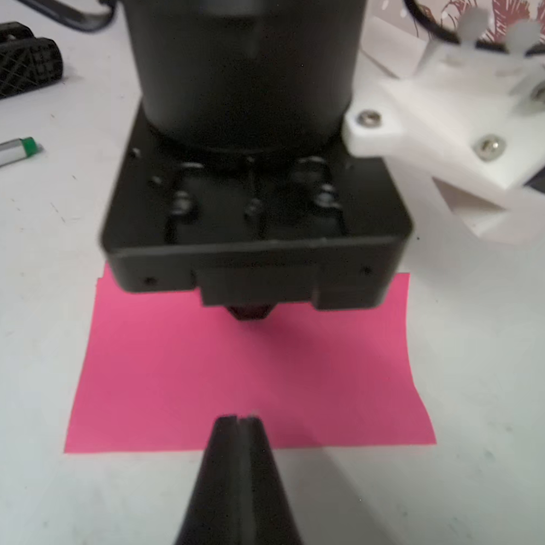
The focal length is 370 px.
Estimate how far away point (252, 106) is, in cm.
7.7
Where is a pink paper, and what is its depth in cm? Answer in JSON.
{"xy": [308, 369], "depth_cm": 16.6}
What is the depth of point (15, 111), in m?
0.251
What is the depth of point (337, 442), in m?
0.148
